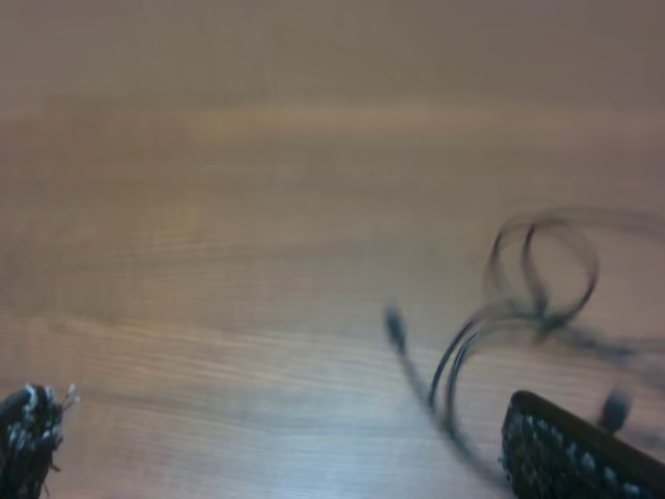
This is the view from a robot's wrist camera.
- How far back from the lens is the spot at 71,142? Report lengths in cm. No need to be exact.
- About 64 cm.
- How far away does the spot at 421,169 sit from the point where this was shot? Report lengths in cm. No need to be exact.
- About 58 cm.
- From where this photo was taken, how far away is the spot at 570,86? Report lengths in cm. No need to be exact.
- About 62 cm.
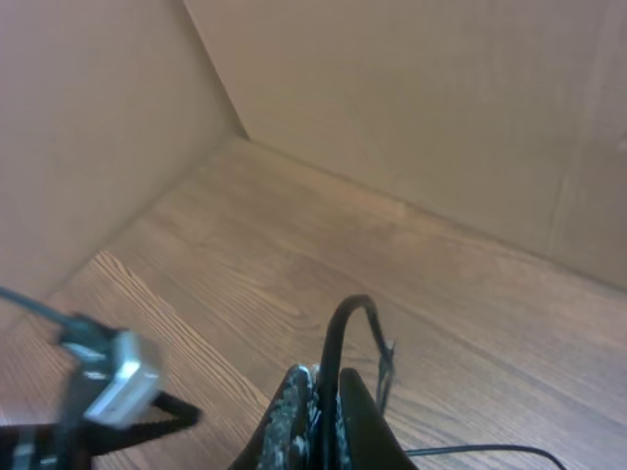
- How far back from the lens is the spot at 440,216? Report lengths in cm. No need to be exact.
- About 68 cm.
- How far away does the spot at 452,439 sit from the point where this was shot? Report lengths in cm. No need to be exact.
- About 48 cm.
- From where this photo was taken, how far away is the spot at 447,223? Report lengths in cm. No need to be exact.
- About 67 cm.
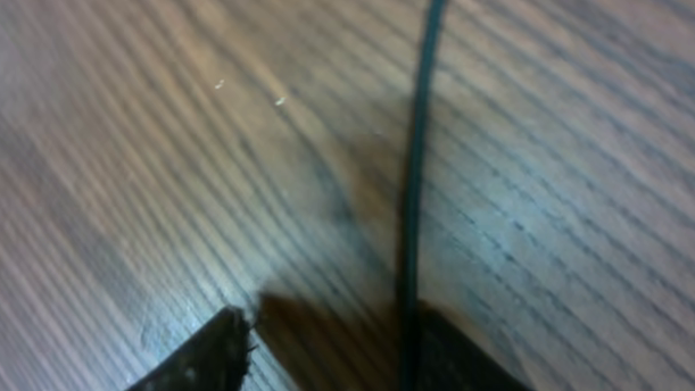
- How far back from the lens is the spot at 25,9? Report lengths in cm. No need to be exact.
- About 12 cm.
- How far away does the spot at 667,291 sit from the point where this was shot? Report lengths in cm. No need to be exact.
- About 9 cm.
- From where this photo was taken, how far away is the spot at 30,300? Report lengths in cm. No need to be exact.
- About 11 cm.
